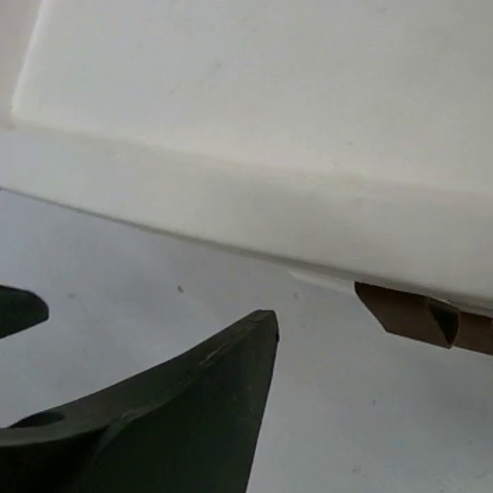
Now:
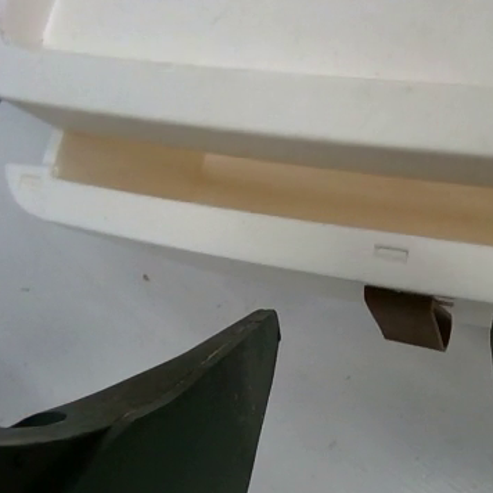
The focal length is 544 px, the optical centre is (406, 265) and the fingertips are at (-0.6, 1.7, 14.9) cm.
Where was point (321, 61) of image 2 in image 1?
[277, 145]
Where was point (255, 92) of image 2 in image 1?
[199, 186]
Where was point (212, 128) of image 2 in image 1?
[155, 227]
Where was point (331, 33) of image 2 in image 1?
[289, 112]
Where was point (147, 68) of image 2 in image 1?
[97, 151]
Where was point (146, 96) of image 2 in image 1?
[94, 183]
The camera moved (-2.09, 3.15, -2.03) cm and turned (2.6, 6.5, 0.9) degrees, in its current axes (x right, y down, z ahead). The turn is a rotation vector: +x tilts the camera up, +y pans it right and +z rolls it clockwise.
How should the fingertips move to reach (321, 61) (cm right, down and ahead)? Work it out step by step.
Match in image 1: (277, 145)
Lens distortion: small
With the camera's turn undone = (277, 145) rotated by (-2.6, -6.5, -0.9) degrees = (209, 170)
Parallax in x = 209 − 321 = -112 px
Pixels from centre = 209 − 406 = -197 px
Depth = (focal length × move right − pixels from centre × move ahead) ÷ parallax = (544 × (-2.09) − (-197) × (-2.03)) ÷ (-112) = (-1136.96 − 399.91) ÷ (-112) = -1536.87 ÷ (-112) = 13.7 cm
Right of the camera = (x − centre x) × depth ÷ focal length = (321 − 406) × 13.7 ÷ 544 = -2.1 cm
Down from the camera = (y − centre y) × depth ÷ focal length = (61 − 265) × 13.7 ÷ 544 = -5.1 cm
Offset = (right, down, depth) − fingertips = (-2.1, -5.1, 13.7) − (-0.6, 1.7, 14.9) = (-1.5, -6.8, -1.2) cm
Between the fingers? no
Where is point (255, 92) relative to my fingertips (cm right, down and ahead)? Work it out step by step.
Match in image 1: (199, 186)
Lens distortion: small
With the camera's turn undone = (199, 186) rotated by (-2.6, -6.5, -0.9) degrees = (125, 212)
Parallax in x = 125 − 255 = -130 px
Pixels from centre = 125 − 406 = -281 px
Depth = (focal length × move right − pixels from centre × move ahead) ÷ parallax = (544 × (-2.09) − (-281) × (-2.03)) ÷ (-130) = (-1136.96 − 570.43) ÷ (-130) = -1707.39 ÷ (-130) = 13.1 cm
Right of the camera = (x − centre x) × depth ÷ focal length = (255 − 406) × 13.1 ÷ 544 = -3.6 cm
Down from the camera = (y − centre y) × depth ÷ focal length = (92 − 265) × 13.1 ÷ 544 = -4.2 cm
Offset = (right, down, depth) − fingertips = (-3.6, -4.2, 13.1) − (-0.6, 1.7, 14.9) = (-3.0, -5.9, -1.8) cm
Between the fingers? no
